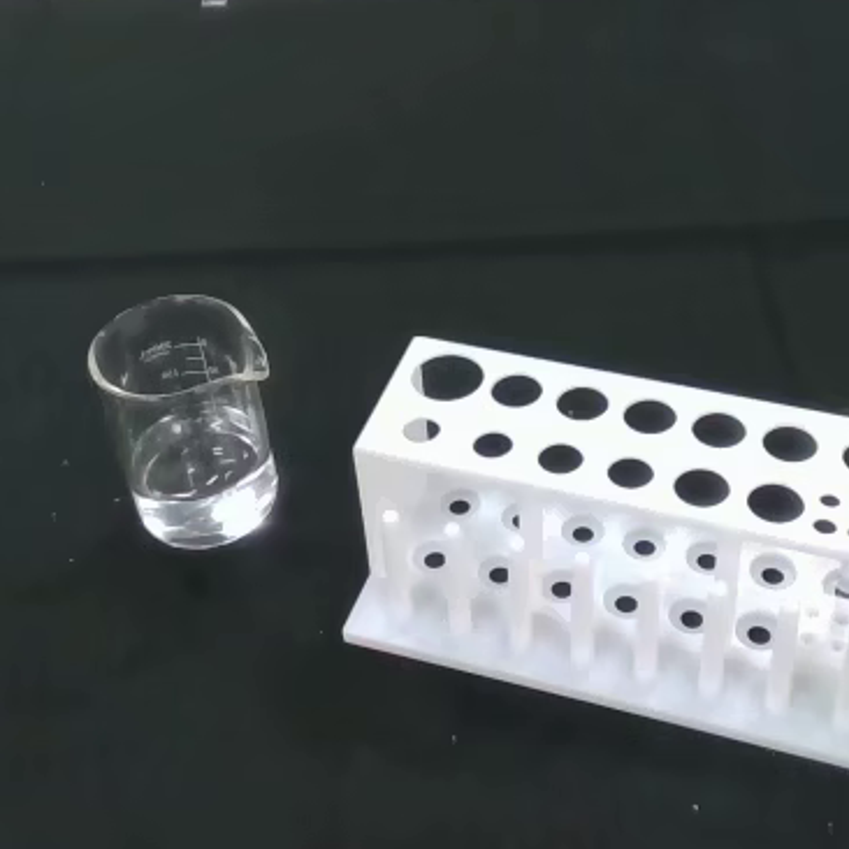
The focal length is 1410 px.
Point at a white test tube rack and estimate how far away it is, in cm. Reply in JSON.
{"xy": [657, 532], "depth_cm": 54.5}
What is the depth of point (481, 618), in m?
0.596
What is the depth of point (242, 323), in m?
0.616
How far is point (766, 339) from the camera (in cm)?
73.8
